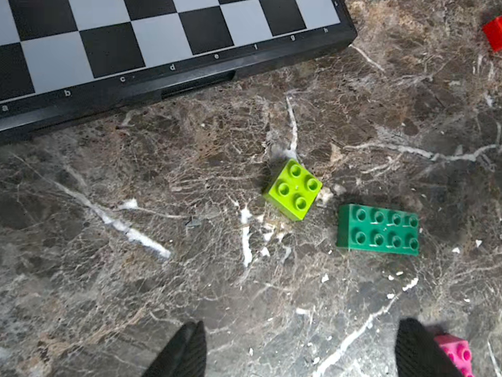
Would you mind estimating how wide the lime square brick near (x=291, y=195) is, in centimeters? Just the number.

3.2

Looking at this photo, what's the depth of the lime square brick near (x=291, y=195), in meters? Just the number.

0.250

